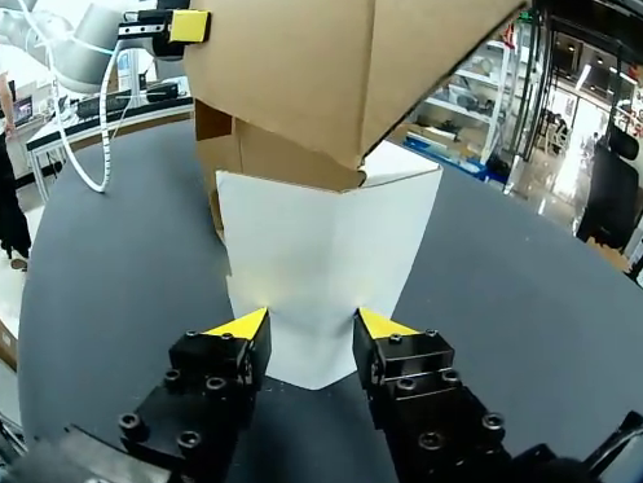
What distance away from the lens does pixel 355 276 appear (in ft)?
0.320

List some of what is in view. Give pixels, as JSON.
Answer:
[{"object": "brown panels", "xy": [338, 21]}]

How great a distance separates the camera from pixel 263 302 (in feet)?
0.365

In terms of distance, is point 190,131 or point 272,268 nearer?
point 272,268

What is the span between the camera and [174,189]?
32.6 centimetres

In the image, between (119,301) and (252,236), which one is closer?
(252,236)

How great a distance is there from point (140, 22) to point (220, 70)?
0.460 feet

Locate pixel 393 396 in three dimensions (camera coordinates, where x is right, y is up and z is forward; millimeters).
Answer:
(20, -44, 65)

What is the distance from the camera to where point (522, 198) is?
215.4cm

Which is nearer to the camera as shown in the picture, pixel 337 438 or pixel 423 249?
pixel 337 438

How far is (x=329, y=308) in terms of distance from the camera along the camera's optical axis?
10.1 centimetres

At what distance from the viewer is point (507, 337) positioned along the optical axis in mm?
182

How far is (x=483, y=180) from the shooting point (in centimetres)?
207.3

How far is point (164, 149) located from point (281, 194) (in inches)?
19.69

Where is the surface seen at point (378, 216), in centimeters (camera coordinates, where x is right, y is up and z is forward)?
(1.8, 0.8, 8.5)

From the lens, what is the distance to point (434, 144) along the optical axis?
223.5cm

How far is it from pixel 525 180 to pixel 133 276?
12.234ft

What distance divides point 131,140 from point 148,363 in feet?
1.874
